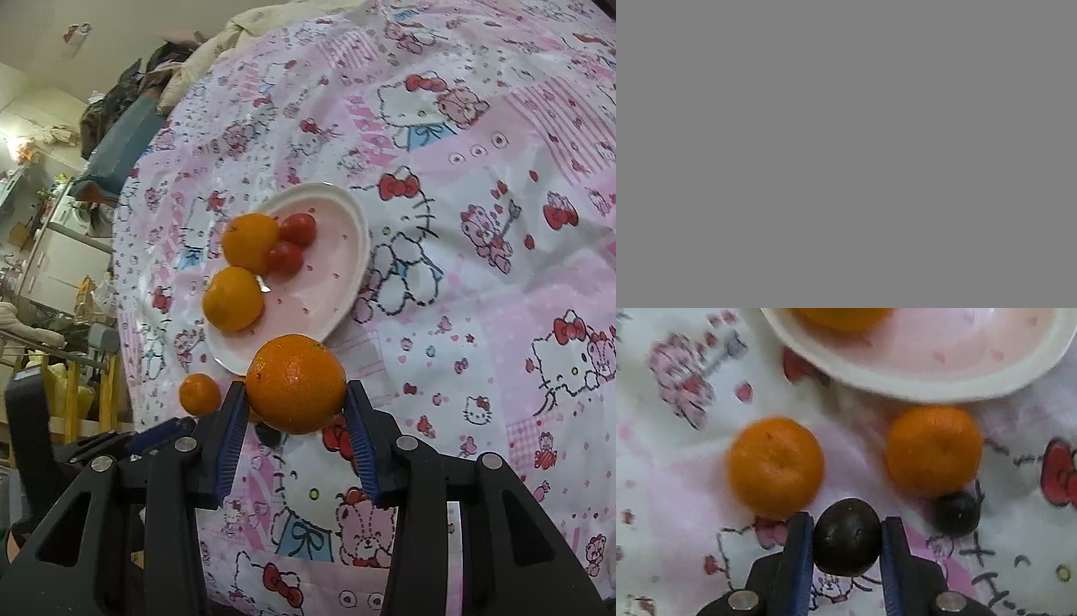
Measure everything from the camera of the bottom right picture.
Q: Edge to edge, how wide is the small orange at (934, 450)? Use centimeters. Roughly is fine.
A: 4 centimeters.
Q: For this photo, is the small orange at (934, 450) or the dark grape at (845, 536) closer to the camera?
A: The dark grape.
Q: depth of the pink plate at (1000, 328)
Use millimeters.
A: 209 millimeters.
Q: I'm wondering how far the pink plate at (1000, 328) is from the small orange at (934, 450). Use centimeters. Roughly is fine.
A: 10 centimeters.
